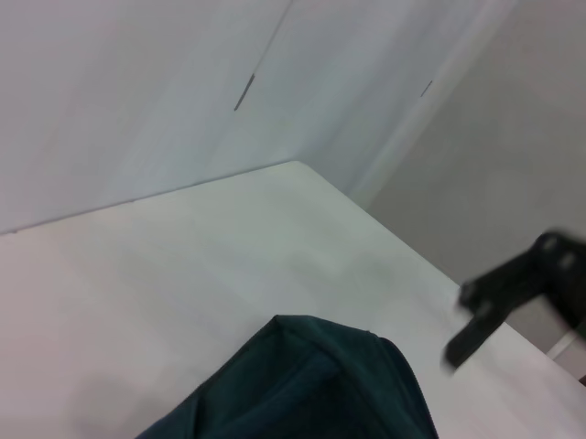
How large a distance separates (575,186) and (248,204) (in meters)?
1.163

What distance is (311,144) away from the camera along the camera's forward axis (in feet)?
2.931

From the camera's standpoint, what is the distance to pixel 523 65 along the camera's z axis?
149.6 cm

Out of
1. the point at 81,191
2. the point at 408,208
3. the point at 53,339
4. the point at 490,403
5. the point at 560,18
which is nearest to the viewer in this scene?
the point at 53,339

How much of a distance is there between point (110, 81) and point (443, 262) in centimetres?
148.5

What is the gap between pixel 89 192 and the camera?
19.42 inches

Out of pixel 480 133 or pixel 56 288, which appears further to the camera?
pixel 480 133

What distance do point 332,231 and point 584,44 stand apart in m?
1.061

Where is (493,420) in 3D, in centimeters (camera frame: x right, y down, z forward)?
(21.7, 21.0, 59.5)

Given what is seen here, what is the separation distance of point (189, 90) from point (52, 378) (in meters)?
0.269

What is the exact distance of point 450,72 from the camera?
135.3 cm

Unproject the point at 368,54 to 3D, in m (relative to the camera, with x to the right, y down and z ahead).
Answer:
(0.116, -0.241, 0.803)

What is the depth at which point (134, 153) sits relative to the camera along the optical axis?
50.4 centimetres

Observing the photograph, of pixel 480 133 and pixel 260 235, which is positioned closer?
pixel 260 235

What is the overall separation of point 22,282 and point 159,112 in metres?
0.180

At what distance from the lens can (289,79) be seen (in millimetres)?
654

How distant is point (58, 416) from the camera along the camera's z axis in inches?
13.77

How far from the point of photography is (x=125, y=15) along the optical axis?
0.380m

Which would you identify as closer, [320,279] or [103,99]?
[103,99]

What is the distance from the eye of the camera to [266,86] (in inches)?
24.41

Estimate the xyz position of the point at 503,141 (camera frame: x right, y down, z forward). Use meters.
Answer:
(0.601, -0.226, 1.568)

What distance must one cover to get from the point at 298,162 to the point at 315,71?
206 millimetres

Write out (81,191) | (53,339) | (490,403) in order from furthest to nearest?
1. (490,403)
2. (81,191)
3. (53,339)
